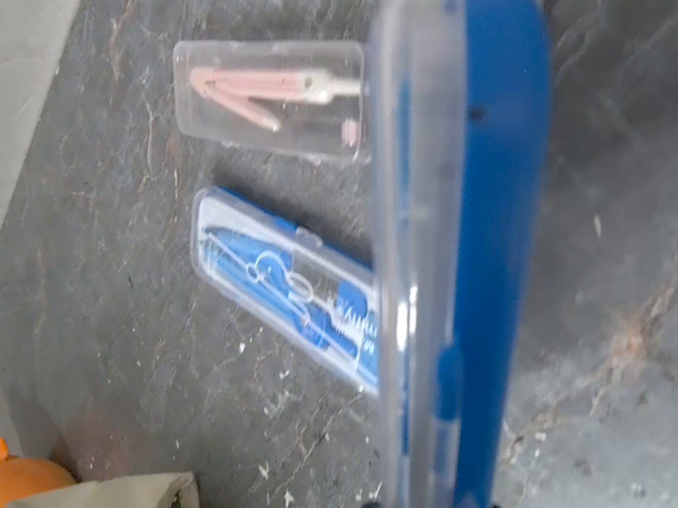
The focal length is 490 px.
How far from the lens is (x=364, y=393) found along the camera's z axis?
24.6 centimetres

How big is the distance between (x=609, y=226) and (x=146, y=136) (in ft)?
1.007

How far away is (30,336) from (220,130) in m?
0.485

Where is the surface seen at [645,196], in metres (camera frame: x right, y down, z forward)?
(0.093, -0.016, 0.133)

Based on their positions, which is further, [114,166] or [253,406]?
[114,166]

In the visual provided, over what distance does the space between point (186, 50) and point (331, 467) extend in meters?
0.221

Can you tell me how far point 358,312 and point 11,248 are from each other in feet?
1.784

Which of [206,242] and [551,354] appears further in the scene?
[206,242]

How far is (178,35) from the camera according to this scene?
0.309 metres

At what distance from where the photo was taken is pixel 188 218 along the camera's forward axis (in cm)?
33.8

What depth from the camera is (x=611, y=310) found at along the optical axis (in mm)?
146

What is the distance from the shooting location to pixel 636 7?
0.127 m

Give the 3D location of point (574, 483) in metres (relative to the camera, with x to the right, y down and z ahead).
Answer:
(0.087, 0.080, 0.167)

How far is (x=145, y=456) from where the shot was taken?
1.513ft

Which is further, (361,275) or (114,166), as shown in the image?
(114,166)

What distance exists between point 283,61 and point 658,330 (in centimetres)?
18.3

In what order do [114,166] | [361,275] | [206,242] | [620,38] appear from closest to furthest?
[620,38]
[361,275]
[206,242]
[114,166]

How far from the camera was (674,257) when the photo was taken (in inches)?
5.11

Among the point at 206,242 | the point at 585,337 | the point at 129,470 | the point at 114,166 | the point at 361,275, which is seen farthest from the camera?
the point at 129,470

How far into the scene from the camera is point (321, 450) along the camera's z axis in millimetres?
278

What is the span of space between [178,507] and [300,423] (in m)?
0.158

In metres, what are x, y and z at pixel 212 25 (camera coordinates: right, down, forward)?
(-0.065, -0.115, 0.282)

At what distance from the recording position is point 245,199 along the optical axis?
0.286 meters
